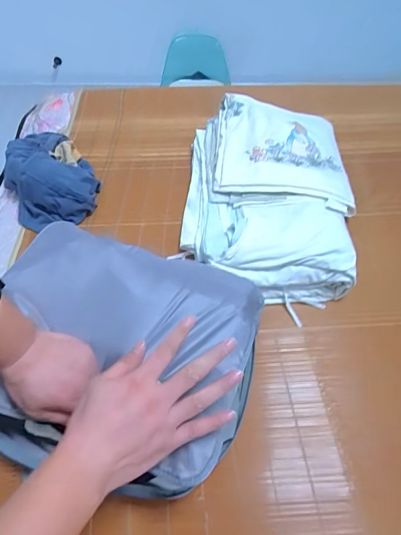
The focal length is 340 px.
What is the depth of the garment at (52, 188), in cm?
77.8
